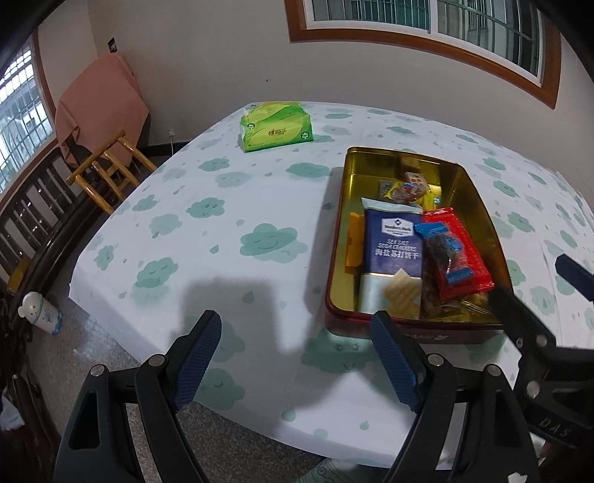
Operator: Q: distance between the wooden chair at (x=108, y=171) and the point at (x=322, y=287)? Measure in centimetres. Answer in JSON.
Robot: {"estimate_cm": 113.2}
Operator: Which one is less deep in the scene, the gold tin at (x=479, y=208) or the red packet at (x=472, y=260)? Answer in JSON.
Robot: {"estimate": "red packet"}
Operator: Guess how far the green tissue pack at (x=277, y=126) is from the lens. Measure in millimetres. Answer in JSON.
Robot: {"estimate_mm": 372}
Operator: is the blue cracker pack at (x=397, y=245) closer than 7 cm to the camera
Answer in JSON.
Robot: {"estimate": false}
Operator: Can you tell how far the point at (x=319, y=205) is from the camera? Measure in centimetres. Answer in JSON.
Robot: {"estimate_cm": 28.8}
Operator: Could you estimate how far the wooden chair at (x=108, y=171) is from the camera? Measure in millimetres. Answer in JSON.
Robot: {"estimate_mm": 755}
